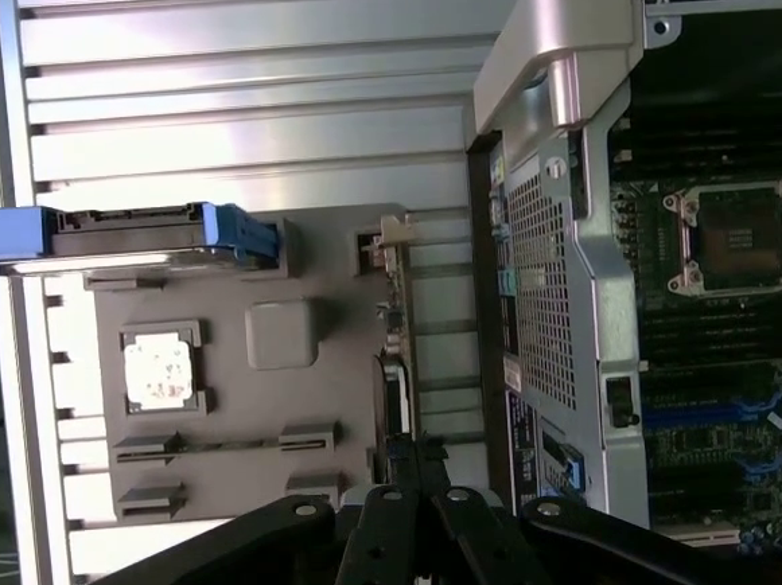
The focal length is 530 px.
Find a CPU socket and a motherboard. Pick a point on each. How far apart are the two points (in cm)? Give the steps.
CPU socket: pixel (740, 229), depth ~ 35.2 cm
Motherboard: pixel (711, 184), depth ~ 35.2 cm
Difference in the image plane ~ 3.6 cm
Depth difference = 35.2 - 35.2 = 0.0 cm
Total distance = sqrt(difference in the image plane**2 + depth difference**2) = sqrt(3.6**2 + 0.0**2) = 3.6 cm
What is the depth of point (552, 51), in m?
0.204
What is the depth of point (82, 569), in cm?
37.5
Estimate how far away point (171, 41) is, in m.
0.365
